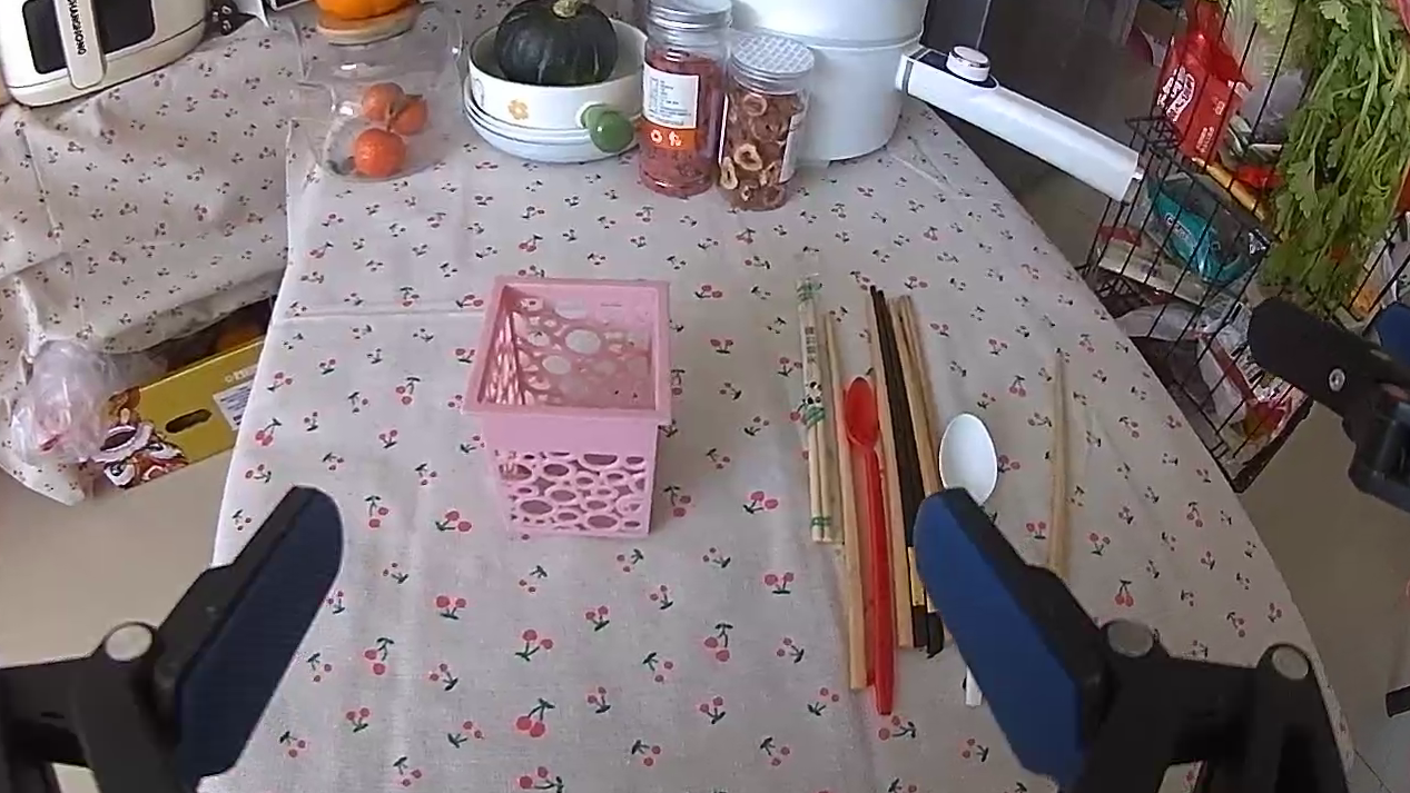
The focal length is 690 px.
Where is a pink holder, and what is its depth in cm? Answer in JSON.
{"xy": [573, 415], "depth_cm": 24.1}
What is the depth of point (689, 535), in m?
0.311
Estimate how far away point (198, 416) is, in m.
0.626
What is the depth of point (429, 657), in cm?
26.0
